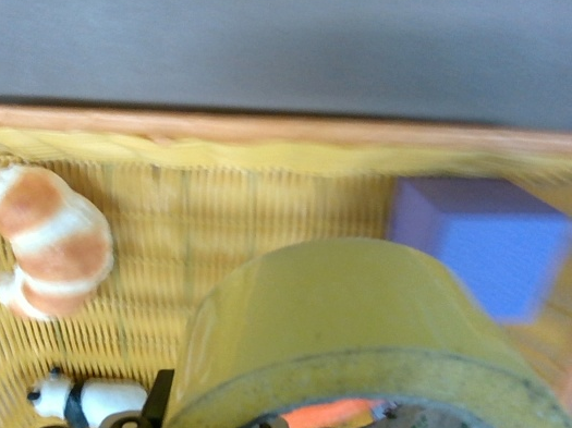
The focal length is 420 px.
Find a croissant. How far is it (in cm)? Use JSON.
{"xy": [57, 233], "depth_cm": 22.5}
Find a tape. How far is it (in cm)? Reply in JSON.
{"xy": [328, 320], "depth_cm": 9.6}
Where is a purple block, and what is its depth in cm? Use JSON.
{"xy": [490, 231], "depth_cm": 19.9}
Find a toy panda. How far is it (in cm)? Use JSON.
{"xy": [84, 404], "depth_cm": 30.8}
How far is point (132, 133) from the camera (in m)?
0.190
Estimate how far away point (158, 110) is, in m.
0.243
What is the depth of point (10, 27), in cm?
22.6
